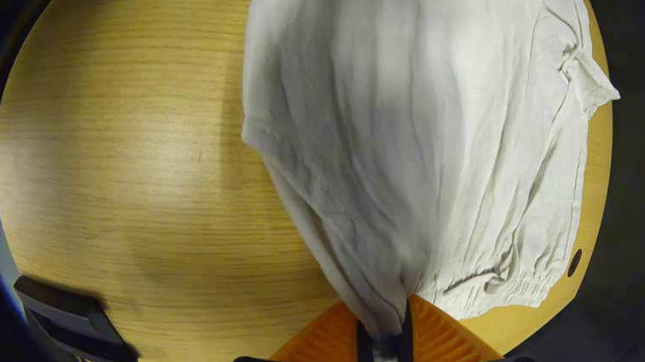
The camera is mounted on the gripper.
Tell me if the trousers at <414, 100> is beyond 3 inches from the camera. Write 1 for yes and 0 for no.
1
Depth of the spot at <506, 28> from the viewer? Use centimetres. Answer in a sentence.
The depth of the spot at <506, 28> is 14.2 centimetres.
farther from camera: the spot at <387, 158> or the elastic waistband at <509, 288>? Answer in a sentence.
Between the spot at <387, 158> and the elastic waistband at <509, 288>, the object deeper in the scene is the elastic waistband at <509, 288>.
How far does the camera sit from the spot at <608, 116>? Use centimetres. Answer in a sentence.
The camera sees the spot at <608, 116> at a depth of 26.5 centimetres.
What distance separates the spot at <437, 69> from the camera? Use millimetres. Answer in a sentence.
Seen from the camera, the spot at <437, 69> lies at a depth of 131 millimetres.
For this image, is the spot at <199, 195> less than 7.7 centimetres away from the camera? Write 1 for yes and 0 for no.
0
